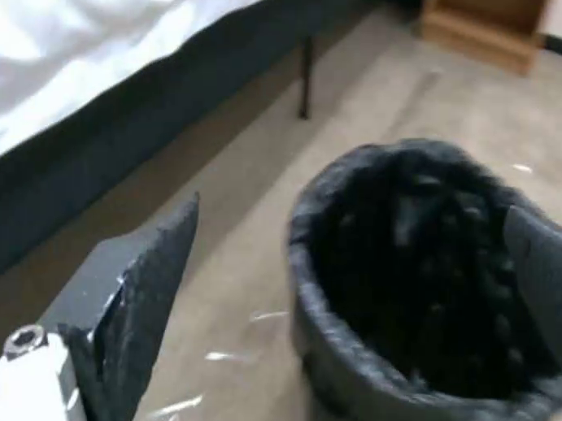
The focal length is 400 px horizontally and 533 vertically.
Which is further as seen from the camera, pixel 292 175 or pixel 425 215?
pixel 292 175

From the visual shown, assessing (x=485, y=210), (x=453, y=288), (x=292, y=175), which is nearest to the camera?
(x=485, y=210)

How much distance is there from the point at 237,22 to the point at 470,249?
1.345 ft

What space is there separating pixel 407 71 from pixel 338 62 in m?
0.228

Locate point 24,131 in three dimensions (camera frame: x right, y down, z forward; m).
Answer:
(-0.210, -0.049, 0.349)

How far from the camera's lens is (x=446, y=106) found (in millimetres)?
1125

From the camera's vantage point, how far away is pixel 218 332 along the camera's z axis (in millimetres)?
614

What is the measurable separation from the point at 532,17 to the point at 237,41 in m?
1.396

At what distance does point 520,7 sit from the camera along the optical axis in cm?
147.5

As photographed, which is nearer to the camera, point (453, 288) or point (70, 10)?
point (70, 10)

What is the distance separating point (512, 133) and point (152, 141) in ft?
3.201

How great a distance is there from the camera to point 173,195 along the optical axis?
80.4 centimetres

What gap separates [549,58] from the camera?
1435mm

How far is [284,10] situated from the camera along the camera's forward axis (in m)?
0.715

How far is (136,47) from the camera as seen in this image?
422 millimetres

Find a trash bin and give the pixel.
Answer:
(386, 414)

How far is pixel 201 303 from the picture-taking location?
64.6 centimetres

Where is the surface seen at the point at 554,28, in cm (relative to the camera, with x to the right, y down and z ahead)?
(108.5, -54.3, 147.2)
